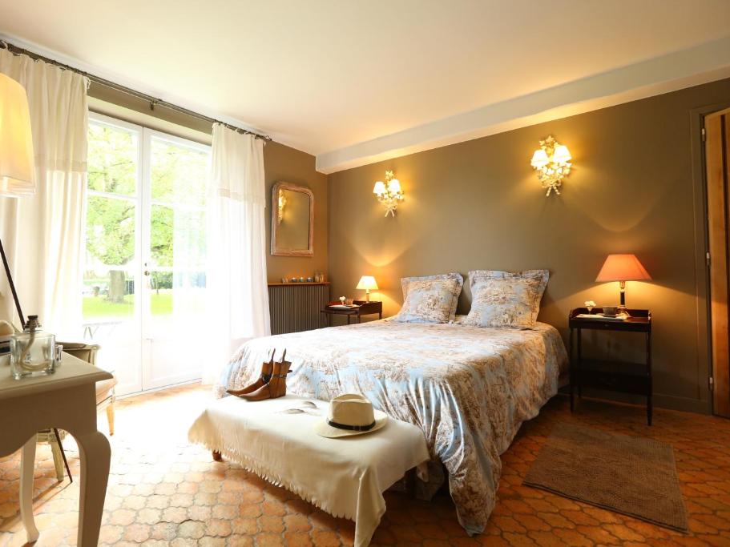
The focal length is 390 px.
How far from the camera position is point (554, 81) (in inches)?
131

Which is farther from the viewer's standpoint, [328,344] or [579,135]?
[579,135]

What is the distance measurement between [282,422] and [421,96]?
10.0ft

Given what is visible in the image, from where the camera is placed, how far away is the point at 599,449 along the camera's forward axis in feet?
7.73

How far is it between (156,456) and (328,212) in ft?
12.1

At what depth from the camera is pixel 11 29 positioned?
254 centimetres

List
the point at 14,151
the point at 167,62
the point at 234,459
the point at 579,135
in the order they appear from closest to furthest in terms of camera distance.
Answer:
1. the point at 14,151
2. the point at 234,459
3. the point at 167,62
4. the point at 579,135

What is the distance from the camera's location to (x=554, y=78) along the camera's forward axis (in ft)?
10.8

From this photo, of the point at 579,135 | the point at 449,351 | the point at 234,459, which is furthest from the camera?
the point at 579,135

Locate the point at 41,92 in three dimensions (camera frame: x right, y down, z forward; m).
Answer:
(-2.31, -1.29, 2.73)

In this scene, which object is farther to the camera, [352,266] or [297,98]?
[352,266]

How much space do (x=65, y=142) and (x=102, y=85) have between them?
2.19 ft

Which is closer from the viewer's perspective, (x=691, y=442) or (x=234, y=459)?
(x=234, y=459)

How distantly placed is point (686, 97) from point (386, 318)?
3.24m

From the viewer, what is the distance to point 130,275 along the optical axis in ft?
11.6

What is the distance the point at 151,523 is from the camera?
1660 mm

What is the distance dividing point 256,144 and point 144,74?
1.28m

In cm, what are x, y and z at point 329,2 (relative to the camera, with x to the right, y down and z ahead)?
(-22, -166, 237)

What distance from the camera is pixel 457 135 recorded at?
4.03 m

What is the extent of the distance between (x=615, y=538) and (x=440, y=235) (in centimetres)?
313

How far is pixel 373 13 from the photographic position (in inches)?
97.2

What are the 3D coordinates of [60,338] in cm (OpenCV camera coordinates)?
(-223, 47, 281)

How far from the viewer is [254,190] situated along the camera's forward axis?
13.8 feet
